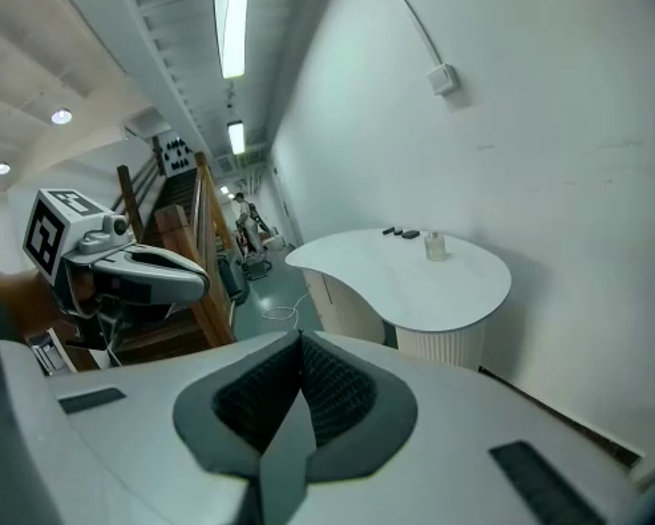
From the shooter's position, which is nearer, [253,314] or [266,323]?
[266,323]

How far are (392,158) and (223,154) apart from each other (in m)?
3.773

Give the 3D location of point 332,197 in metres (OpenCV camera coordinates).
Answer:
(0.056, -0.605, 1.810)

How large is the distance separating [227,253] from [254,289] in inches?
28.99

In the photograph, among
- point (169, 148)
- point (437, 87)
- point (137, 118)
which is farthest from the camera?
point (169, 148)

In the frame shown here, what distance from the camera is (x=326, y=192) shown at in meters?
1.904

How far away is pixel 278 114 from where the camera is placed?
2.214m

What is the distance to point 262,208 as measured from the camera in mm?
4833

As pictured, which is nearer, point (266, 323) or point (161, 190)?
point (266, 323)

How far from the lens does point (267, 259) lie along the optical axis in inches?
169.93

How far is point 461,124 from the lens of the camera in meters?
0.553

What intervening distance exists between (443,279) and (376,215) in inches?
32.92

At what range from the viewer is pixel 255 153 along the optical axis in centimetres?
376.9

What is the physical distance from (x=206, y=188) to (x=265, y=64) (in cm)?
200.6

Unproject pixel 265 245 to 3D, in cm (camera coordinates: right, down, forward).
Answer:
(-155.8, -41.7, 484.1)

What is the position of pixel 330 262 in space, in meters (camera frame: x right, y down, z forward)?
(0.013, 0.001, 0.959)

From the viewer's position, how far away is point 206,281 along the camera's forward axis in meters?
0.172

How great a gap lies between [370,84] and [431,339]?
1.156 m

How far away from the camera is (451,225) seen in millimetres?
808

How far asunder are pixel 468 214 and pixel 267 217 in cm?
477.0

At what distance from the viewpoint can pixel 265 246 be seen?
190.48 inches

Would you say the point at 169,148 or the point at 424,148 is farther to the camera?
the point at 169,148

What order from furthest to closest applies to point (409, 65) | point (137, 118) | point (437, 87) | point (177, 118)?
point (137, 118) → point (177, 118) → point (409, 65) → point (437, 87)
